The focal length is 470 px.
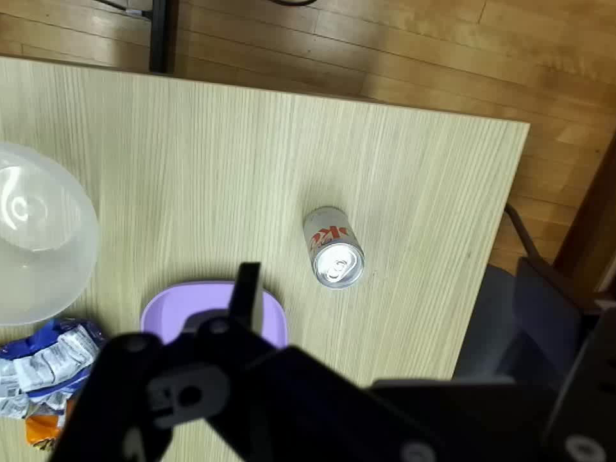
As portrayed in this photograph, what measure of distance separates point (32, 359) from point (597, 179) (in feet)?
4.87

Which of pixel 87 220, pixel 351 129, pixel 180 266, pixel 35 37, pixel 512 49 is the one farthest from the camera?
pixel 512 49

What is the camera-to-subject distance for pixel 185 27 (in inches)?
45.46

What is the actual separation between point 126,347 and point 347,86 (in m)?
1.22

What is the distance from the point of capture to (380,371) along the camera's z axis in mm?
684

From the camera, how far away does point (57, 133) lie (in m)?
0.51

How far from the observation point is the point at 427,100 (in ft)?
4.18

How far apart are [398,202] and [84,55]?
0.99 meters

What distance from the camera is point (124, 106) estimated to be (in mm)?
504

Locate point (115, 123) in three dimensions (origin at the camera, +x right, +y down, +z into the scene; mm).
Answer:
(-211, -118, 510)

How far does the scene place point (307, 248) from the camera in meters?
0.54

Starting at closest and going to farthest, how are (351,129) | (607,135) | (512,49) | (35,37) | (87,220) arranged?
(87,220)
(351,129)
(35,37)
(512,49)
(607,135)

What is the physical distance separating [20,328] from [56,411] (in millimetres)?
118

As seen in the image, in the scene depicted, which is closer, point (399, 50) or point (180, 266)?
point (180, 266)

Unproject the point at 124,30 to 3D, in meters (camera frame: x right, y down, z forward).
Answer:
(-0.456, -0.499, 1.154)

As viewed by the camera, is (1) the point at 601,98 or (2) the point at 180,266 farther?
(1) the point at 601,98

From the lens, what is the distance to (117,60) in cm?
118.1

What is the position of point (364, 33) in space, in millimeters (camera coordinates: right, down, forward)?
(144, -505, 1191)

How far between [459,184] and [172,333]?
1.367ft

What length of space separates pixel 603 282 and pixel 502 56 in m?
0.69

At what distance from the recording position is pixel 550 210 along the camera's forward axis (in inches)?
56.90

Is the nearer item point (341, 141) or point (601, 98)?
point (341, 141)

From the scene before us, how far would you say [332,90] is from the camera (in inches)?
49.00
